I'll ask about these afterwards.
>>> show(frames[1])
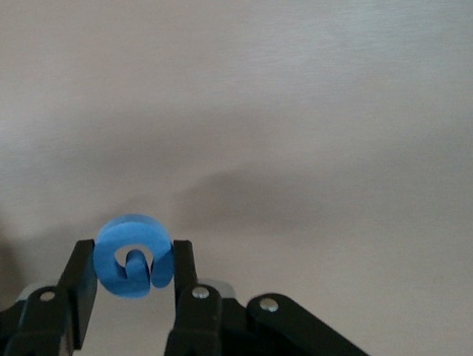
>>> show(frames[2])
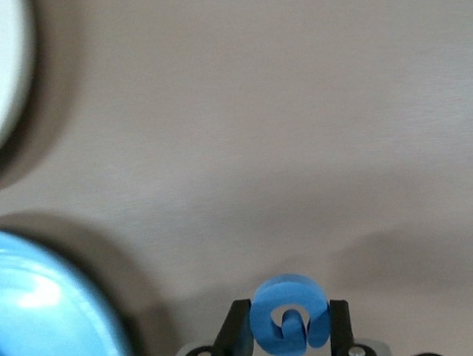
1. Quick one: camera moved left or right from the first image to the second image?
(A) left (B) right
A
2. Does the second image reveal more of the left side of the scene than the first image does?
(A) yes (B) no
A
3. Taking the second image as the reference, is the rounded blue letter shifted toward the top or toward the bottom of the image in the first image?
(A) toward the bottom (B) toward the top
B
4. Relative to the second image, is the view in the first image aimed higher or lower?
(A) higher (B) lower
B
